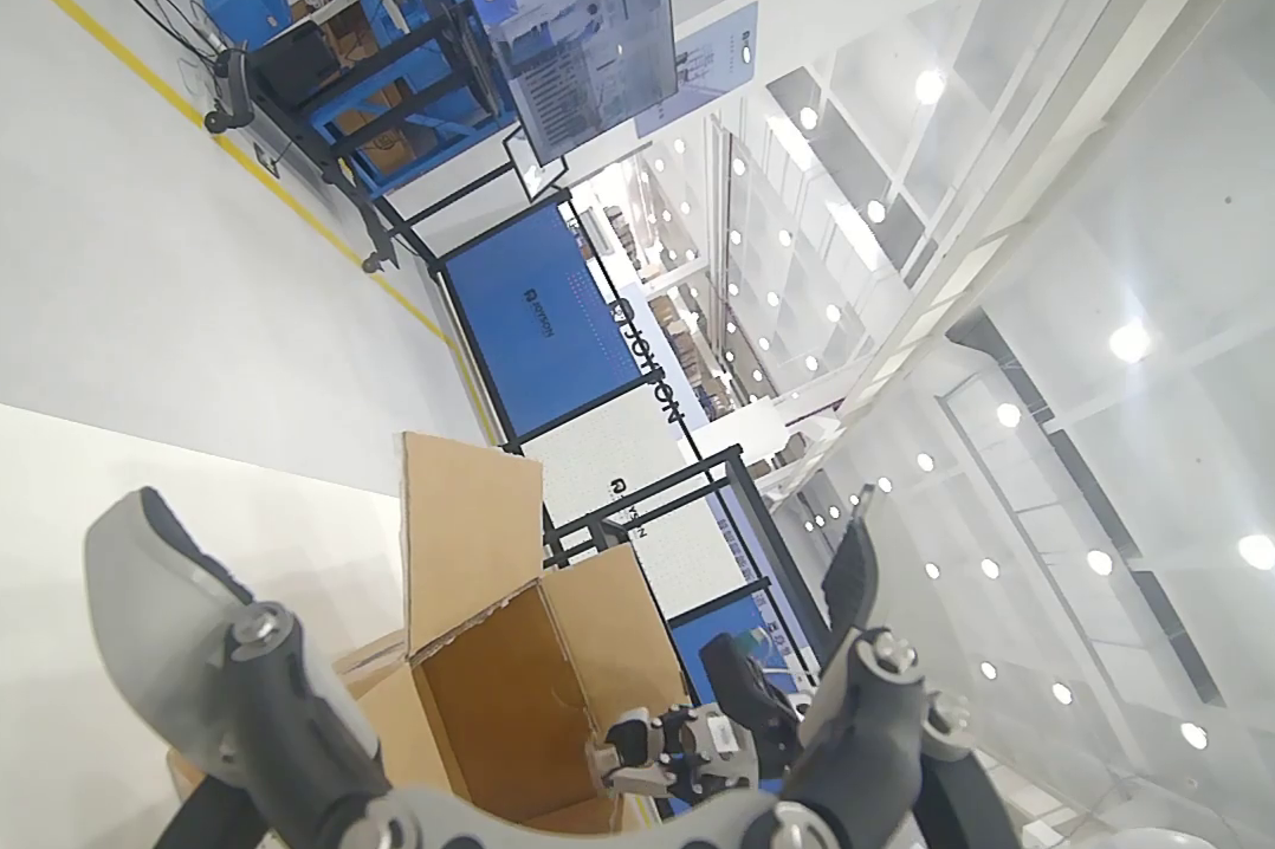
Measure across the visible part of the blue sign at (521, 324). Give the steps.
Actual size ≈ 85.7 cm
Edges: (477, 346), (597, 289)
Apparent size = √((597 - 477)² + (346 - 289)²) = 133 px
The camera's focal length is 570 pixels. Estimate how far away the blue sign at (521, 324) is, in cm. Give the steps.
Depth = focal length × actual size / apparent size = 570 × 85.7 / 133 = 367.3 cm
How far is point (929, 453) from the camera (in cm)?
611.2
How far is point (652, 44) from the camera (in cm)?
245.5
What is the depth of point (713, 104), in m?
3.662
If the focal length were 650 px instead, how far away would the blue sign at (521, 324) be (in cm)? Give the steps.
Depth = focal length × actual size / apparent size = 650 × 85.7 / 133 = 418.8 cm
